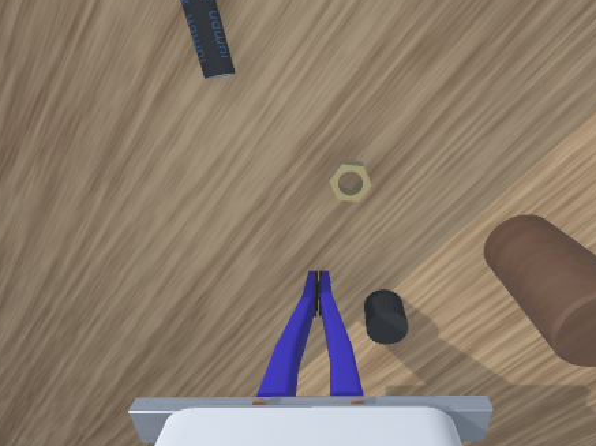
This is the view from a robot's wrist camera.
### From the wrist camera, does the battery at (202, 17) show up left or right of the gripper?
Left.

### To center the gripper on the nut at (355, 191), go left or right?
Right.

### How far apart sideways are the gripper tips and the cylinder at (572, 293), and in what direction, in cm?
Right: 10.0 centimeters.

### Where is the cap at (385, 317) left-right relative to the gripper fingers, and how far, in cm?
Right: 3.9 centimeters.

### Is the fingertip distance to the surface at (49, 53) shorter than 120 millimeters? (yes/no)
No.

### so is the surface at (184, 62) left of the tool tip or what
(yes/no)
Yes.

